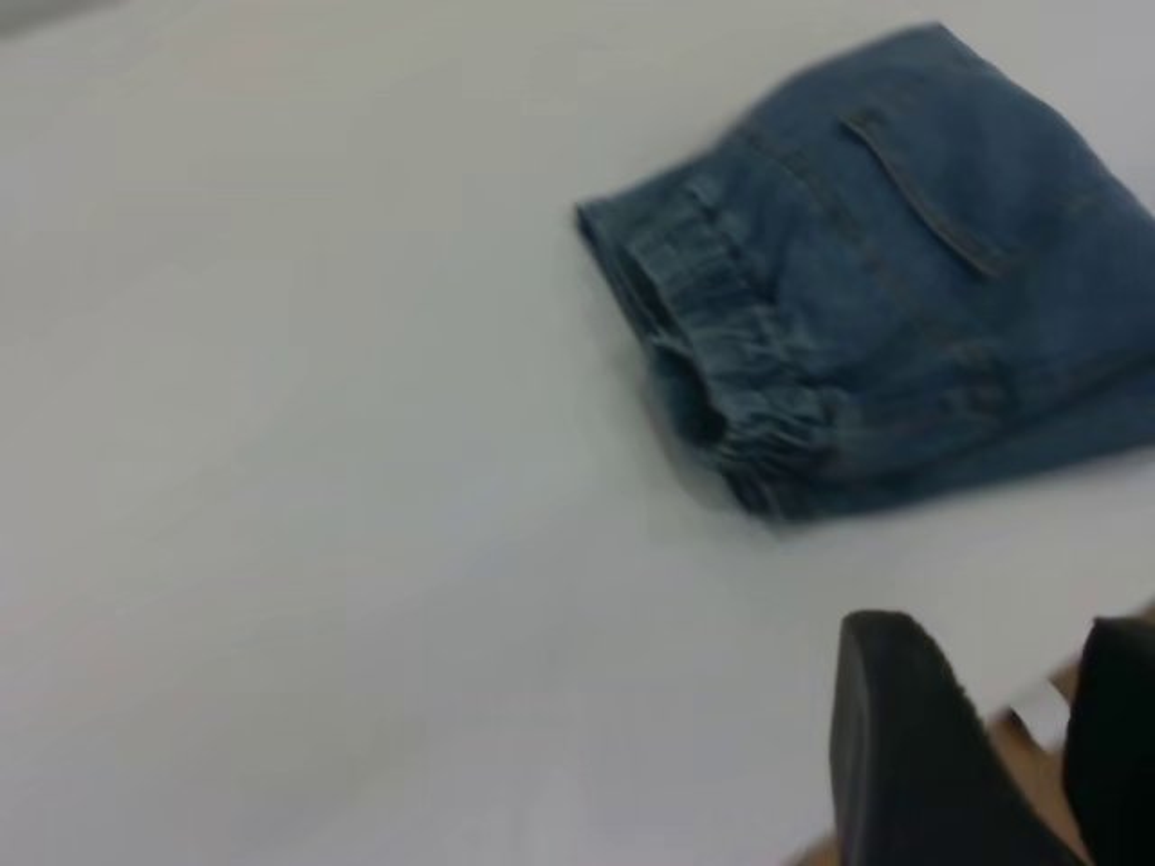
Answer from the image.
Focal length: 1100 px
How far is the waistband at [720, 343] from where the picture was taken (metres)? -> 0.487 m, roughly.
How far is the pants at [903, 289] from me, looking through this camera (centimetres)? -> The depth is 51.0 cm.
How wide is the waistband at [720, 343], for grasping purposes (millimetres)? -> Approximately 58 mm.
